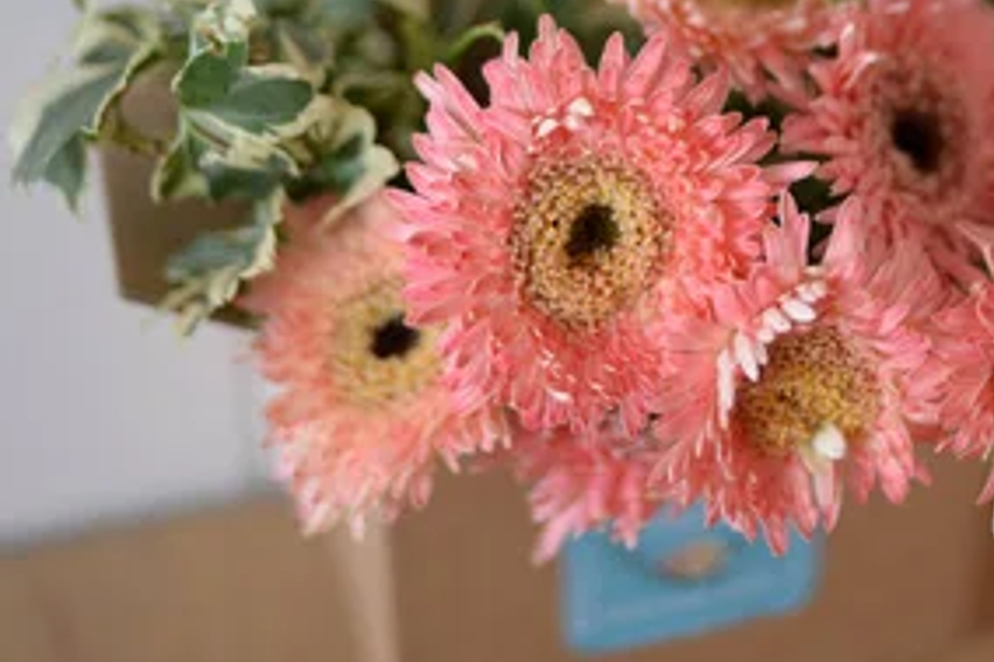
Query: Edge to edge, how wide is the pink gerbera flower seen at (575, 225)?
Result: 9.7 cm
Query: So how far away from us is the gerbera flower center seen at (589, 239) in this picture?
Result: 88.2 cm
Query: The gerbera flower center seen at (589, 239) — how wide is it in reality?
Result: 4.0 cm
Query: I need the length of the blue label seen at (677, 583).
Result: 7.2 cm
Query: What's the distance from my viewpoint to the pink gerbera flower seen at (575, 225)?
Result: 87.9 cm
Query: Where along the depth axis is the blue label seen at (677, 583), counting from the camera?
Result: 102.8 cm
